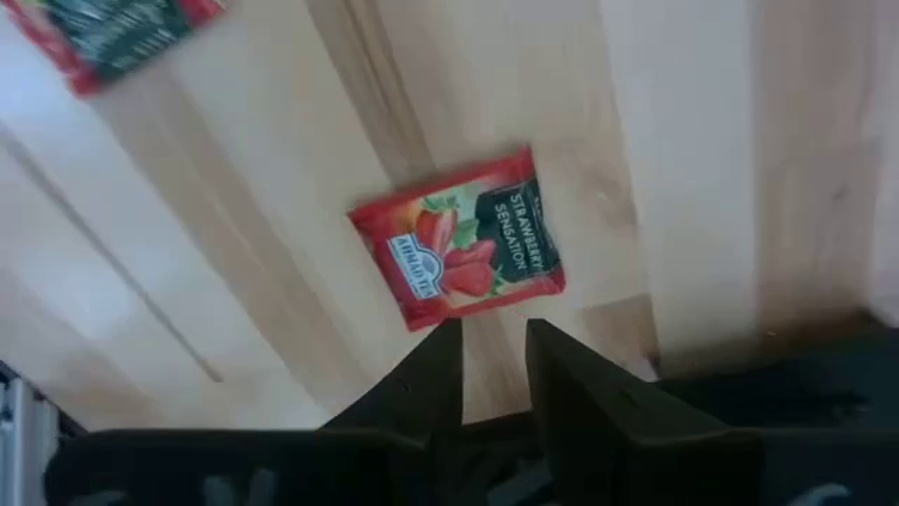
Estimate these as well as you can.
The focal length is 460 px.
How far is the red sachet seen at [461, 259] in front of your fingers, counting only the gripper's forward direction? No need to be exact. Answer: Around 8 cm forward.
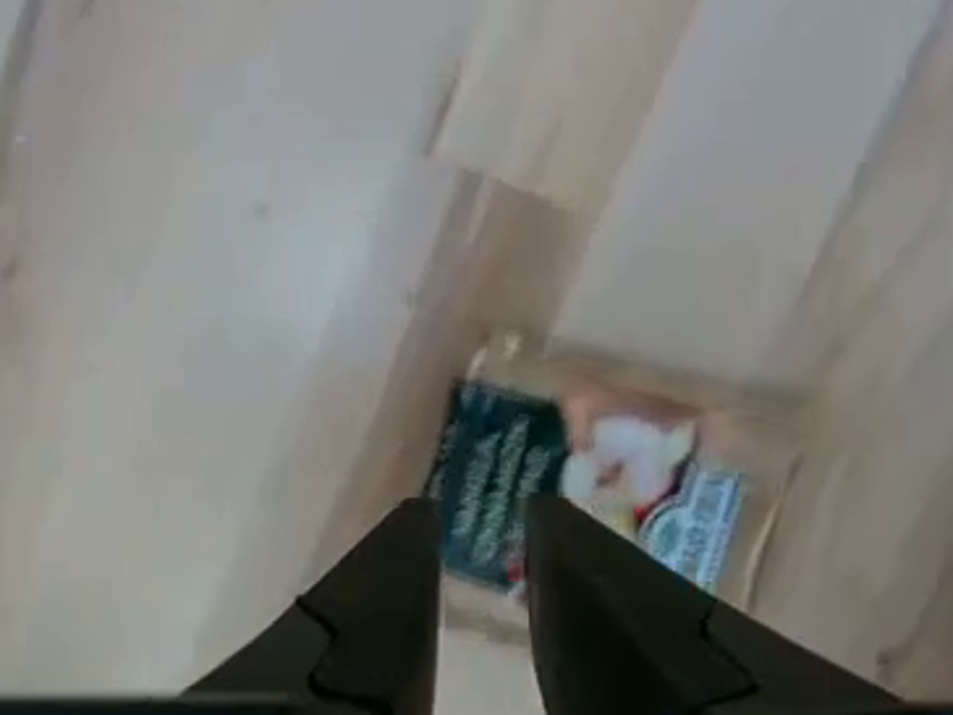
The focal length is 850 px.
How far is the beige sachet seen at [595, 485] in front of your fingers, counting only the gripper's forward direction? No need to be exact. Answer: Around 6 cm forward.
